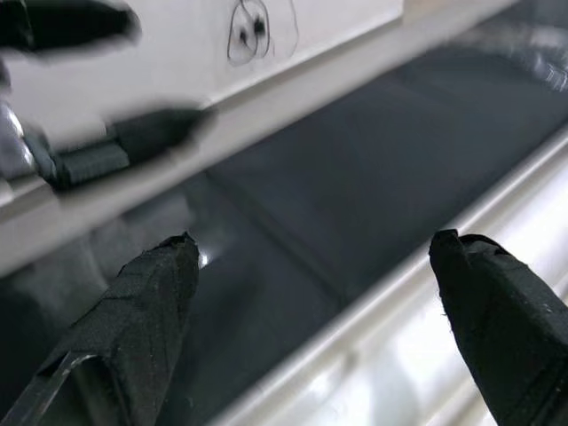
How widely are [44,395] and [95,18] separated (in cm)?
17.8

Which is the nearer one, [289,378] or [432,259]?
[432,259]

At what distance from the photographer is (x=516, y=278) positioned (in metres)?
0.07

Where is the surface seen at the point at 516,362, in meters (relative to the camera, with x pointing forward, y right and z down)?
(0.067, 0.043, 0.028)

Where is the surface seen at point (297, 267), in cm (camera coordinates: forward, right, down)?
(18.7, 0.7, 3.0)

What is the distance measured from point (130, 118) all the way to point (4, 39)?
2.81 inches

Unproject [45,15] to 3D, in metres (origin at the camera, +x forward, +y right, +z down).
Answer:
(0.158, -0.106, -0.087)

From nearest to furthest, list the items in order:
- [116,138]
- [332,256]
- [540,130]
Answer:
[116,138] < [332,256] < [540,130]

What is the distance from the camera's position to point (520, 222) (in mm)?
197

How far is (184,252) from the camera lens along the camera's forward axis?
0.09 meters

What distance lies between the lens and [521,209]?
20.3cm

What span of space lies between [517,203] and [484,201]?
0.060 ft

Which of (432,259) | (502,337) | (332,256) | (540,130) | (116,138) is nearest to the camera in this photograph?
(502,337)

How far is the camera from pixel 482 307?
7.6 centimetres

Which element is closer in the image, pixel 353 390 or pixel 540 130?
pixel 353 390

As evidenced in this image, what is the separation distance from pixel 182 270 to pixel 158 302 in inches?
0.68

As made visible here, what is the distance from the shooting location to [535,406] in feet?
0.20

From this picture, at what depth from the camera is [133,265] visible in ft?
0.27

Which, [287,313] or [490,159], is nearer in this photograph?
[287,313]

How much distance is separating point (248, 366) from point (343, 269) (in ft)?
0.22

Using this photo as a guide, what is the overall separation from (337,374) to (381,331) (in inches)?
1.10

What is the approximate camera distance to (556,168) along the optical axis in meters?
0.22

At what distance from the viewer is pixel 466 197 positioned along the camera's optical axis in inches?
8.35
